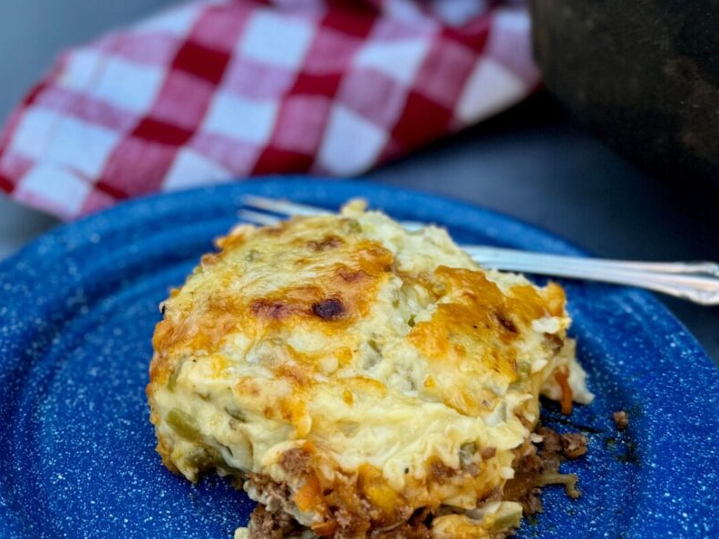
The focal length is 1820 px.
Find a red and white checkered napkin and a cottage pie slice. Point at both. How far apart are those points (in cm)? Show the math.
Red and white checkered napkin: at (298, 47), depth ~ 61.8 cm
Cottage pie slice: at (364, 390), depth ~ 42.7 cm
Difference in the image plane ~ 10.8 cm
Depth difference = 61.8 - 42.7 = 19.1 cm
Straight-line distance = sqrt(difference in the image plane**2 + depth difference**2) = sqrt(10.8**2 + 19.1**2) = 21.9 cm
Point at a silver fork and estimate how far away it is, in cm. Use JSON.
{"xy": [698, 279], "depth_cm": 50.8}
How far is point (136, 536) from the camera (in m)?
0.437
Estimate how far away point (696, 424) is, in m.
0.457
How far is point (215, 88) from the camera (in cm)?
60.8
